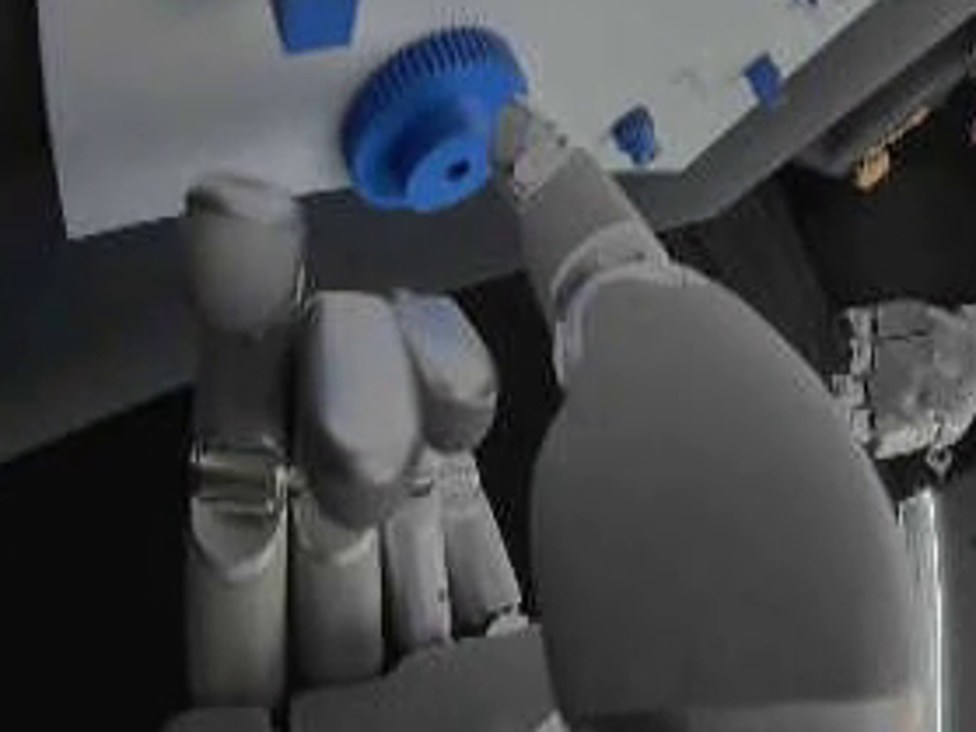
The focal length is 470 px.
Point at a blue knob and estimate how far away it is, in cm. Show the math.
Location: (418, 138)
Endpoints: (390, 208), (467, 28)
Span in pixels = sqrt((467 - 390)^2 + (208 - 28)^2) = 196 px
Real span: about 5.3 cm
Depth = focal length * real span / span in pixels = 470 * 5.3 / 196 = 12.7 cm
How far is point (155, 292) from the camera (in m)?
0.140
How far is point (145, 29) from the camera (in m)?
0.064
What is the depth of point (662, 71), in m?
0.200
